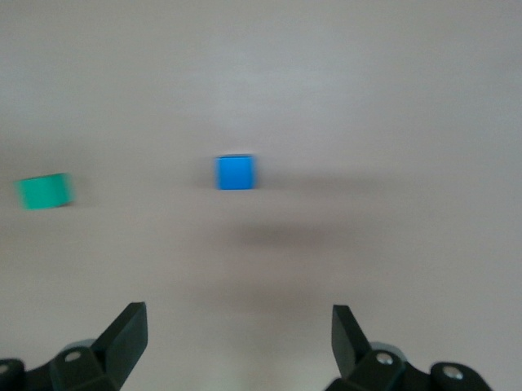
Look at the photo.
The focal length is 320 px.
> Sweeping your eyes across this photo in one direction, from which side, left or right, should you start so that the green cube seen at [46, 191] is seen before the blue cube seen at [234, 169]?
left
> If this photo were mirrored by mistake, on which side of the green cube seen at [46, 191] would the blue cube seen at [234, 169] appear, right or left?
left
